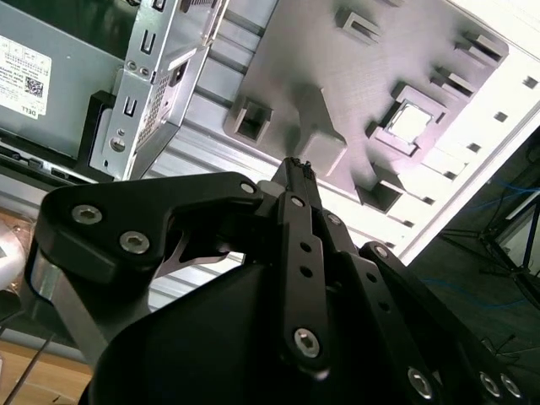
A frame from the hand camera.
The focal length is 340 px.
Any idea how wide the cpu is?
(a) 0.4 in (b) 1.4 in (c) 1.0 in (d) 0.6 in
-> (b)
